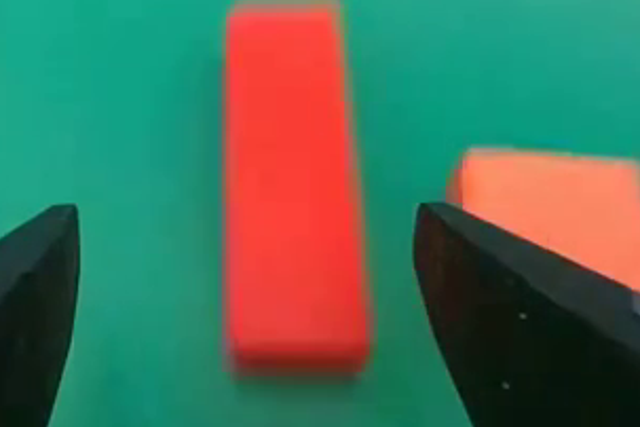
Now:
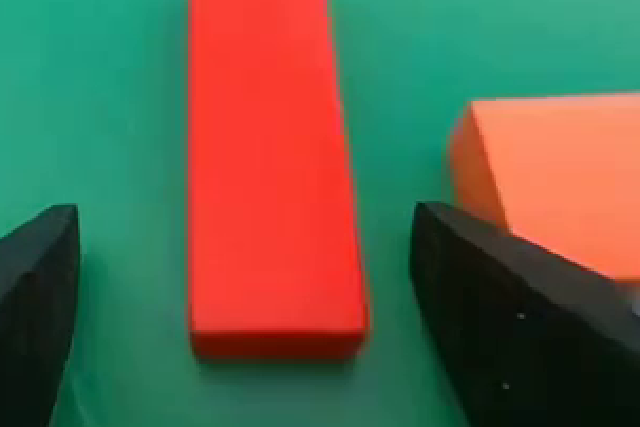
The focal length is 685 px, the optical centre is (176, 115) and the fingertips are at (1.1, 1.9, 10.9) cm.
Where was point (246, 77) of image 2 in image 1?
[275, 131]
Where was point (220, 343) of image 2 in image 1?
[251, 357]
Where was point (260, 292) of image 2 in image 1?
[286, 316]
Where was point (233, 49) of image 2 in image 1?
[264, 106]
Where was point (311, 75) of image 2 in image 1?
[330, 128]
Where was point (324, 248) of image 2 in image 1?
[338, 278]
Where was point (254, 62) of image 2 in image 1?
[282, 118]
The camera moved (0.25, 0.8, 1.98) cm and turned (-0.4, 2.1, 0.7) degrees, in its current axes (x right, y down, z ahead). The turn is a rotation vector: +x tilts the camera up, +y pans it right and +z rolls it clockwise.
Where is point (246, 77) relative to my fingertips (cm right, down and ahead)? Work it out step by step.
Same point in image 1: (275, 131)
Lens distortion: small
Without the rotation = (275, 131) rotated by (0.4, -2.1, -0.7) degrees = (250, 125)
Shift in y = 125 - 77 = 48 px
Pixels from centre = 125 - 115 = 10 px
Depth = (focal length * move down - pixels from centre * move ahead) / shift = (685 * 0.8 - 10 * 1.98) / 48 = (548 - 19.8) / 48 = 528.2 / 48 = 11.0 cm
Right of the camera = (x - centre x) * depth / focal length = (246 - 176) * 11.0 / 685 = 1.1 cm
Down from the camera = (y - centre y) * depth / focal length = (77 - 115) * 11.0 / 685 = -0.6 cm
From the fingertips = (right, down, depth) - fingertips = (1.1, -0.6, 11.0) - (1.1, 1.9, 10.9) = (0.0, -2.5, 0.1) cm
Would closing now pinch that exact spot? no
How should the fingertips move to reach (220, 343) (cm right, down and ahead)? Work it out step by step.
Same point in image 1: (251, 357)
Lens distortion: small
Without the rotation = (251, 357) rotated by (0.4, -2.1, -0.7) degrees = (228, 350)
Shift in x = 228 - 220 = 8 px, too small to triangulate
Estimated depth ≈ 9.7 cm
Right of the camera = (x - centre x) * depth / focal length = (220 - 176) * 9.7 / 685 = 0.6 cm
Down from the camera = (y - centre y) * depth / focal length = (343 - 115) * 9.7 / 685 = 3.2 cm
From the fingertips = (right, down, depth) - fingertips = (0.6, 3.2, 9.7) - (1.1, 1.9, 10.9) = (-0.5, 1.3, -1.2) cm
Would closing now pinch that exact spot? yes
